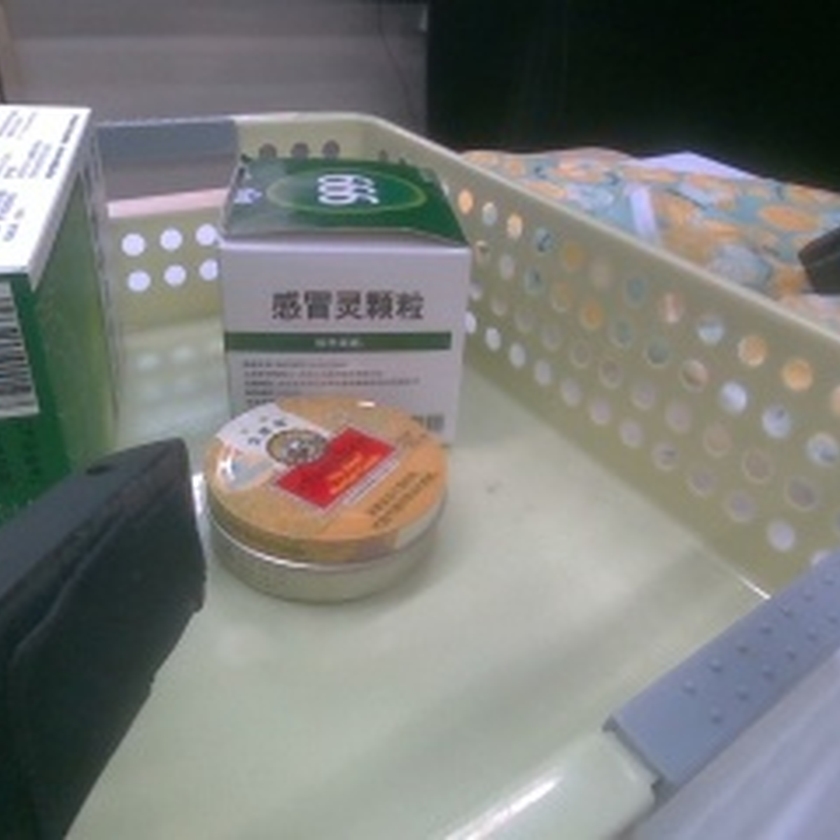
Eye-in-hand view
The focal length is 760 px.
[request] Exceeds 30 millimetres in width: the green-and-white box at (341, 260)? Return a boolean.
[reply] True
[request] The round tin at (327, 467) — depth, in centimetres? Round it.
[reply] ~22 centimetres.
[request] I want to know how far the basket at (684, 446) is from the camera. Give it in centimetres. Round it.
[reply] ~24 centimetres.
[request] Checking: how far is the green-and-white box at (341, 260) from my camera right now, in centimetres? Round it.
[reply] ~23 centimetres.
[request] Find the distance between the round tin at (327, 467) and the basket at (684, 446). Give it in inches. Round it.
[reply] ~4 inches.
